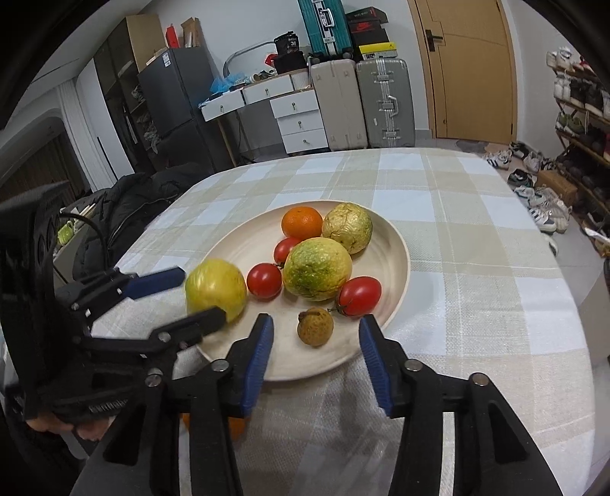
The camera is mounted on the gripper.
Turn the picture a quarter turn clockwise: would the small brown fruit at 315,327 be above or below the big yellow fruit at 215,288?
Below.
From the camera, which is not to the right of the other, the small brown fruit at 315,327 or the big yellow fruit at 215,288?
The big yellow fruit.
